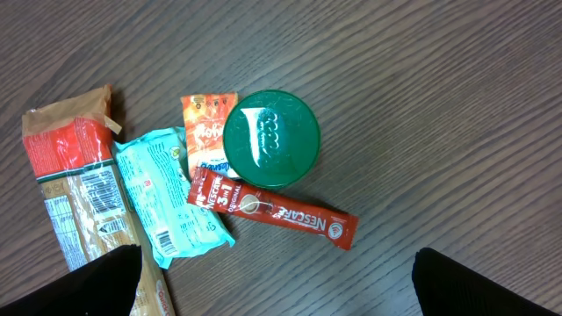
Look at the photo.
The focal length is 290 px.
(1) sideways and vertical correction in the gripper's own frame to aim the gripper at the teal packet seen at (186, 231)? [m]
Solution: 0.085 left, then 0.099 down
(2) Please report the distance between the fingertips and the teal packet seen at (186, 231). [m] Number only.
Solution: 0.189
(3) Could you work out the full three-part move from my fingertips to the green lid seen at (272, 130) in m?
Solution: 0.005 left, then 0.009 up, then 0.106 forward
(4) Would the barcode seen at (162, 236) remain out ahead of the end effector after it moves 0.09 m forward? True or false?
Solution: true
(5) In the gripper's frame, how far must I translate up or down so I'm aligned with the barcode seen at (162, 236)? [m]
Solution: 0.105 down
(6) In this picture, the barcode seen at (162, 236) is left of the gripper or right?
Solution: left
